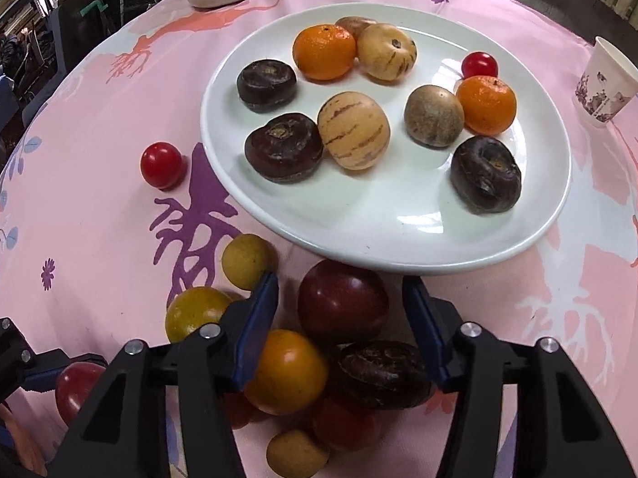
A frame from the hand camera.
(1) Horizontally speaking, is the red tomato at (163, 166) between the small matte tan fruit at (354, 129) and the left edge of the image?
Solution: yes
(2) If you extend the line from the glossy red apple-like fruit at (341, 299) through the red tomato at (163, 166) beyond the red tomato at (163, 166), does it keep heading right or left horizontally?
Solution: left
